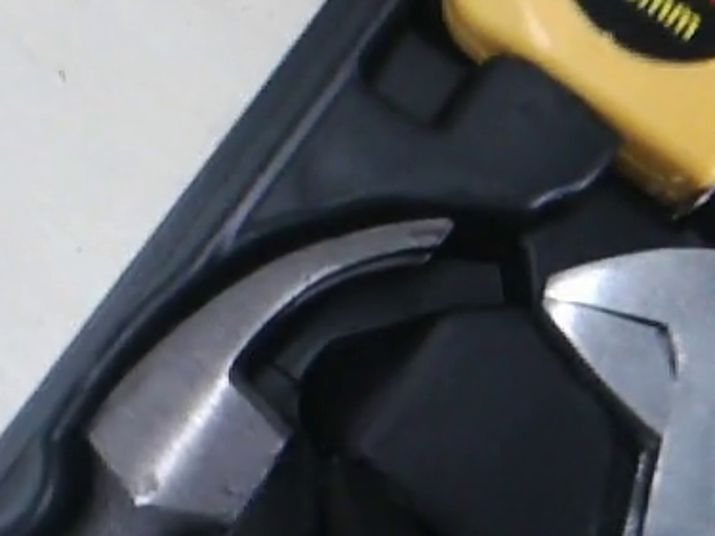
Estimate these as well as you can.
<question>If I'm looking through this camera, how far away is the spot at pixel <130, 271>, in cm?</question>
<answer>16 cm.</answer>
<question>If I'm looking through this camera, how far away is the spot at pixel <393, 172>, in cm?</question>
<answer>17 cm.</answer>
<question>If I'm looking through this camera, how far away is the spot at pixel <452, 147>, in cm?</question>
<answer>17 cm.</answer>
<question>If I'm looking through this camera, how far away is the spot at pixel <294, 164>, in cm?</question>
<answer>17 cm.</answer>
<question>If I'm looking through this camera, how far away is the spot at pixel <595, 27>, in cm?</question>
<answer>18 cm.</answer>
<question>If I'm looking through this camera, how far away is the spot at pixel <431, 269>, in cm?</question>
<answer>18 cm.</answer>
